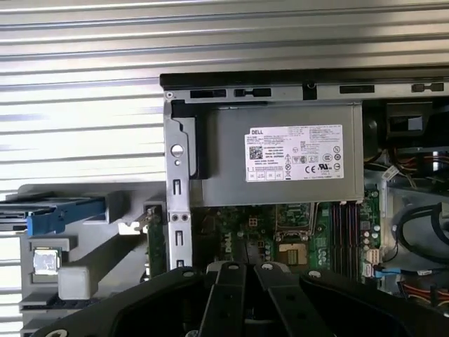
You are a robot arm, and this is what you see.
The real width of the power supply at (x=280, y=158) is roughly eight centimetres.
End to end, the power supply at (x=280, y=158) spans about twelve centimetres.
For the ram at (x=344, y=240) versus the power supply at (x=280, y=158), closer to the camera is the power supply.
